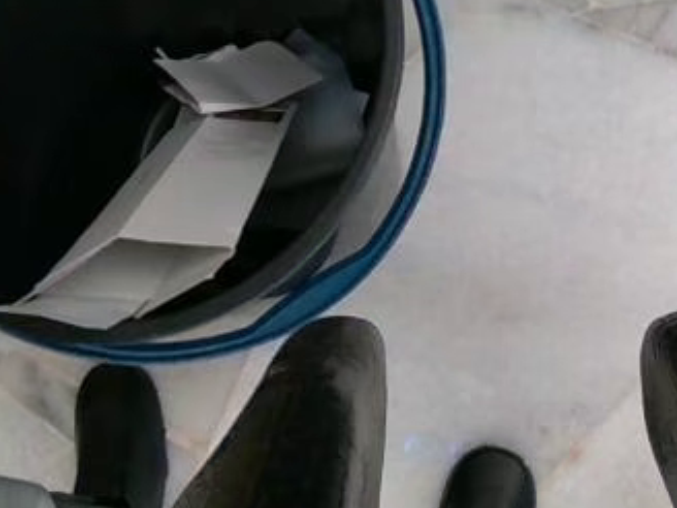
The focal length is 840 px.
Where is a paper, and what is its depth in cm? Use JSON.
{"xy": [265, 75], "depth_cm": 58.7}
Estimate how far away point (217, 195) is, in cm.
44.5
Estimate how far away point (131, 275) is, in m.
0.388
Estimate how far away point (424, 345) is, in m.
0.624
